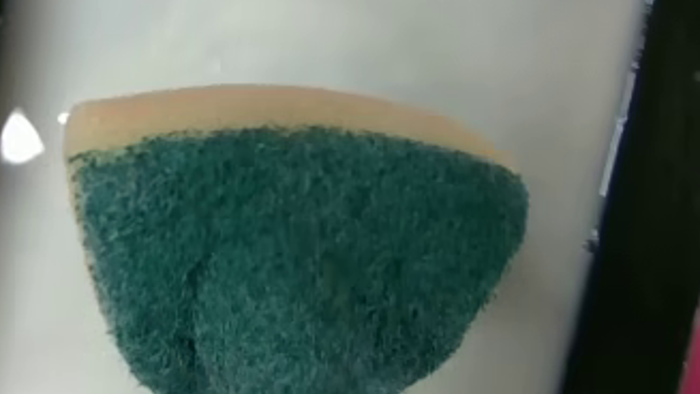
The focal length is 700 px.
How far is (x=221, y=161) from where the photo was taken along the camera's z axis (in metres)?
0.083

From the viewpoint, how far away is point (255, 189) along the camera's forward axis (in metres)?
0.084

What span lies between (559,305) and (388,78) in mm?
81

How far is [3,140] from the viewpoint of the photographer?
177mm

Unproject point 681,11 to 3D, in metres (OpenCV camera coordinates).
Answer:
(0.087, -0.049, 0.189)

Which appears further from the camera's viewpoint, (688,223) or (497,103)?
(497,103)

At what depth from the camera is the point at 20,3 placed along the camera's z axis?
0.175m

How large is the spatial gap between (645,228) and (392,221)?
0.121 metres

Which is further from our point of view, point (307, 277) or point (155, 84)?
point (155, 84)

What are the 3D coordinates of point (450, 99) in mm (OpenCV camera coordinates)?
(27, -27, 195)

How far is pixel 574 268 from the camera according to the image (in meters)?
0.204

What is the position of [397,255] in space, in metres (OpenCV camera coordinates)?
(0.006, 0.007, 0.090)

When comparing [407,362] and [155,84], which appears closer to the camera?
[407,362]

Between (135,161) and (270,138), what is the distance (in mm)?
16

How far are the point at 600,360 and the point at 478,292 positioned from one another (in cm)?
11.4

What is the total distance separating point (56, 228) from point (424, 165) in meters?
0.128

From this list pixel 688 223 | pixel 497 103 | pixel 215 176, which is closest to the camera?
pixel 215 176

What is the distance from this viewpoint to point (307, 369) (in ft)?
0.280

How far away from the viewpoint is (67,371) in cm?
18.4

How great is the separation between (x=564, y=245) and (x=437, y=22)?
72mm

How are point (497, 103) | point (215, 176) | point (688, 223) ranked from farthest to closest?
point (497, 103), point (688, 223), point (215, 176)

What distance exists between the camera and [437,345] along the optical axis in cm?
9.3

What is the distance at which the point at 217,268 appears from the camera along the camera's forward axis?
0.275ft
